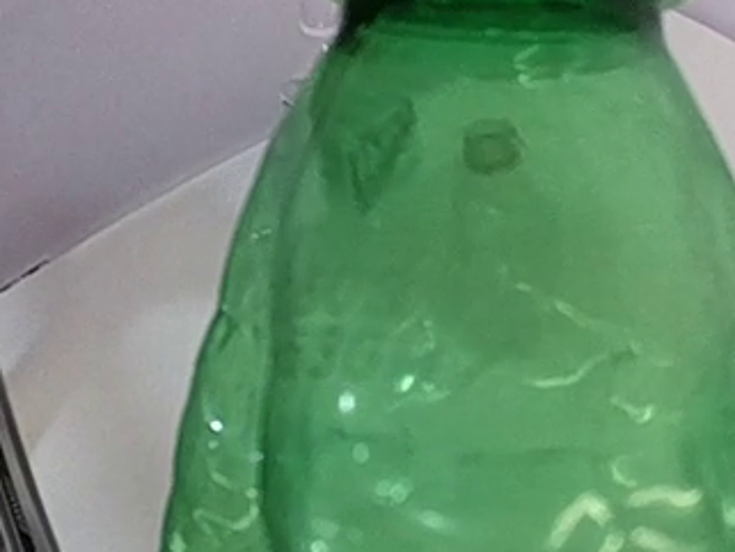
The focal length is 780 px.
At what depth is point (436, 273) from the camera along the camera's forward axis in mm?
61

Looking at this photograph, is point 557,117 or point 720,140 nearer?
point 557,117

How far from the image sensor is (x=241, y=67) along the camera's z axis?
0.689 metres

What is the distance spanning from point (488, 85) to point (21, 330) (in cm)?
58.7

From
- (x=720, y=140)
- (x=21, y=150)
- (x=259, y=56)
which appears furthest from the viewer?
(x=259, y=56)

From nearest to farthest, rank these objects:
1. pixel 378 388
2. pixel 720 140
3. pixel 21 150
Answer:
pixel 378 388 < pixel 720 140 < pixel 21 150

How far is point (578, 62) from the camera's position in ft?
0.220

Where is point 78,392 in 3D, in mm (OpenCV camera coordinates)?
(-203, 76, 518)

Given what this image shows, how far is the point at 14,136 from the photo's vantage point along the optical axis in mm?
611

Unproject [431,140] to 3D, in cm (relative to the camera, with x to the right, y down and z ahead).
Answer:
(0.5, -1.1, 6.6)

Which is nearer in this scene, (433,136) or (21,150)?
(433,136)

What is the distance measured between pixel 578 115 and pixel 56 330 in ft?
1.863

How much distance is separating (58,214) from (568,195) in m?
0.685

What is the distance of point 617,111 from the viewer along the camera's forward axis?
65 mm

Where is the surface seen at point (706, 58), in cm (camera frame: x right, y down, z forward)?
(30.6, -21.1, 66.1)

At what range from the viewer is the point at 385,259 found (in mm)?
64

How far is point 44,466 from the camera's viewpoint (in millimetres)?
480

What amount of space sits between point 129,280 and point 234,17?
244 mm

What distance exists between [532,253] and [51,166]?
0.661 metres

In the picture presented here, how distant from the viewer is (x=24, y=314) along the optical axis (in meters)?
0.591

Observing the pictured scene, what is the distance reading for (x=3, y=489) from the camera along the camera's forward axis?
474mm
